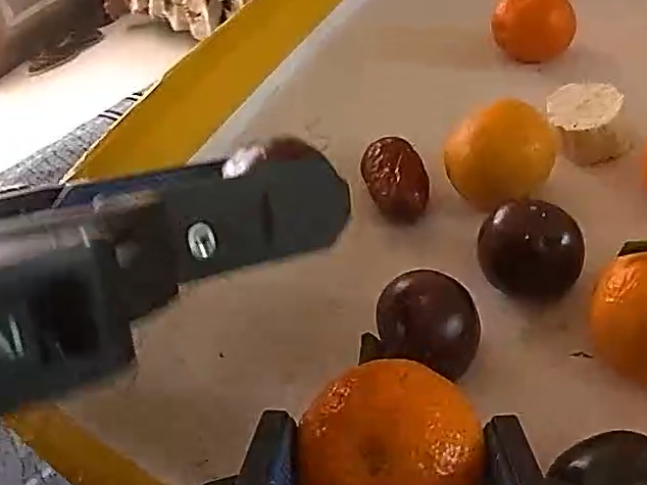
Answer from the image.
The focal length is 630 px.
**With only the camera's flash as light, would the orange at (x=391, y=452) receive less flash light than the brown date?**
No

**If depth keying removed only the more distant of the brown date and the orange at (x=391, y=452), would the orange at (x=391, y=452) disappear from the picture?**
No

